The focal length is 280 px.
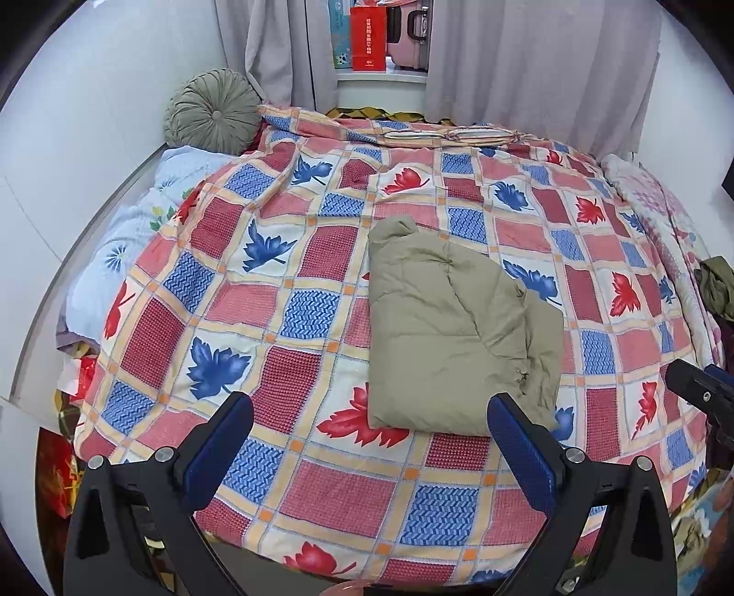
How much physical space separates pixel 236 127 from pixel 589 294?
114.9 centimetres

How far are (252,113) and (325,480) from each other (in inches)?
41.37

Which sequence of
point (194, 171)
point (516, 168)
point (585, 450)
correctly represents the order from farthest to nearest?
1. point (516, 168)
2. point (194, 171)
3. point (585, 450)

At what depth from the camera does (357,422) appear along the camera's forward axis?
1.312 ft

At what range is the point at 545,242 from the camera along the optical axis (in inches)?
23.49

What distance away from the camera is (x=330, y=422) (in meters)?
0.397

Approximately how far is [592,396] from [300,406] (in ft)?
1.749

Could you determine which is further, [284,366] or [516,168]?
[516,168]

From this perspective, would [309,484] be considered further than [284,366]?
No

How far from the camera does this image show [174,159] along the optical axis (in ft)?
1.946

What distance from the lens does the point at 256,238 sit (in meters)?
0.567

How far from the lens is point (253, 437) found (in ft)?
1.244

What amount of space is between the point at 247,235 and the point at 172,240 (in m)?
0.168

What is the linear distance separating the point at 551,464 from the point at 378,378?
31.7cm

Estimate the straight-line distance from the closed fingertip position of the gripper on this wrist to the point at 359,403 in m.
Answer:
0.307

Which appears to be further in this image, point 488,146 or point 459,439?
point 488,146

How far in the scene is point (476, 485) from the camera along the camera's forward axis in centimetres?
34.1

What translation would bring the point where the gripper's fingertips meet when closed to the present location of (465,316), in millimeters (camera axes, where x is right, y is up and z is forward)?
(134, 31, 247)

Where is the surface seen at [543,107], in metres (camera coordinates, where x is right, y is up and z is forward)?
(0.683, 0.809, 0.728)

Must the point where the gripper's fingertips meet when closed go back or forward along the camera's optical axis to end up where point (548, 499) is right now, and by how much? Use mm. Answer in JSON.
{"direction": "back", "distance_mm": 75}

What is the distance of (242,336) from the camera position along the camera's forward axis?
18.64 inches

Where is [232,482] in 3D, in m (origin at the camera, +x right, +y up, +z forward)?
(-0.209, -0.258, 0.341)

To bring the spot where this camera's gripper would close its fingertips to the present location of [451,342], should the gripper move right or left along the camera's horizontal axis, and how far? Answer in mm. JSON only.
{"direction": "right", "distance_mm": 109}

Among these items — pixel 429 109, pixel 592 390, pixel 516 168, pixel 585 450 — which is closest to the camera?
pixel 585 450

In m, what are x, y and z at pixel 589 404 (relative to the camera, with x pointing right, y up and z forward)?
(0.415, -0.171, 0.395)

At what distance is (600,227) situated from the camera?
23.78 inches

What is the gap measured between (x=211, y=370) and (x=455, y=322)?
41.3cm
